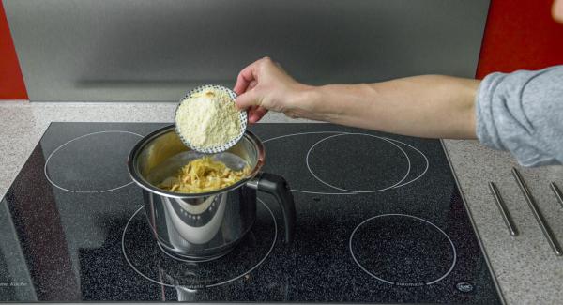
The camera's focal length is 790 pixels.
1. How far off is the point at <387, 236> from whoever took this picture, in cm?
103.7 cm
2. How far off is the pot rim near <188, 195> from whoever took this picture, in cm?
92.3 cm
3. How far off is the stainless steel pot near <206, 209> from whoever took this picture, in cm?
94.6 cm
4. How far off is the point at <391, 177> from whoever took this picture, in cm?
115.5 cm
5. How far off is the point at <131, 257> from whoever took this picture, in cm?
100.5 cm
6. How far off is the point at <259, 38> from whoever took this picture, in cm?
128.4 cm
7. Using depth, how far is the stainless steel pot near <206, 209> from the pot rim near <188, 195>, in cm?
3.5 cm
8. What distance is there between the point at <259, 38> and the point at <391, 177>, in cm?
32.3 cm
